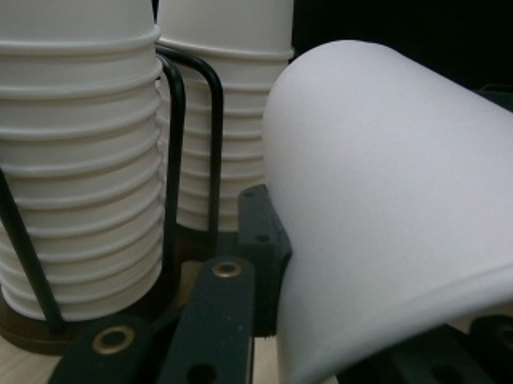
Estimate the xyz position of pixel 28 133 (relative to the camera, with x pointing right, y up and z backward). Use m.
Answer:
(-0.078, 0.020, -0.115)

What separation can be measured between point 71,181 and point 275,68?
126 mm

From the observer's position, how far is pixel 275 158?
0.379 feet

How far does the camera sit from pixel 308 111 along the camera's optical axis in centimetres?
10.1

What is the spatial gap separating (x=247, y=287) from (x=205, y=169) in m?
0.148

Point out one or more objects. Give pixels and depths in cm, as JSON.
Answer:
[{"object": "cup", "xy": [420, 199], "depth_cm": 6.3}]

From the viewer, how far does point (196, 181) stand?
0.215m

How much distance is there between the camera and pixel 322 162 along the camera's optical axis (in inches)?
3.35

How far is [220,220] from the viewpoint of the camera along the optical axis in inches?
8.99

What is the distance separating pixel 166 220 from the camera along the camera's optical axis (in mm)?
190

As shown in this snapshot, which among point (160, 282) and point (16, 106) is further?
point (160, 282)

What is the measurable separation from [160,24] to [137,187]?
0.322ft

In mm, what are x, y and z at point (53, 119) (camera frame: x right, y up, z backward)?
(-70, 25, -117)

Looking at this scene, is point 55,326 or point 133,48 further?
point 55,326

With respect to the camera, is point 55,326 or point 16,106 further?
point 55,326

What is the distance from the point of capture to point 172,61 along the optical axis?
16.6cm

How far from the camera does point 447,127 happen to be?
0.237 feet

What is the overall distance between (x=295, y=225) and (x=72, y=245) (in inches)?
4.24
